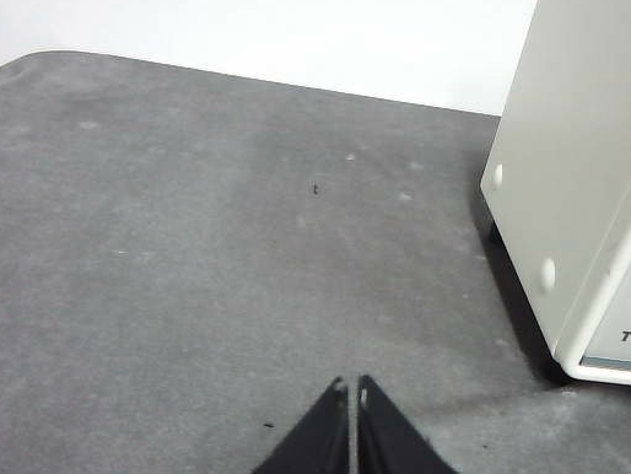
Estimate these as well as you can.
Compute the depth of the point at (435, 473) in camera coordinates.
approx. 7.8 centimetres
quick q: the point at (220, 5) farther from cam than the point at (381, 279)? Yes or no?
yes
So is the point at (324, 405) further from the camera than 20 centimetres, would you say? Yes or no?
no
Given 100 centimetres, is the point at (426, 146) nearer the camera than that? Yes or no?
yes
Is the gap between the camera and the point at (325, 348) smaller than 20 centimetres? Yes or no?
no
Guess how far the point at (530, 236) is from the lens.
approx. 31.6 centimetres
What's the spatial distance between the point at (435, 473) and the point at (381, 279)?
approx. 28.4 centimetres
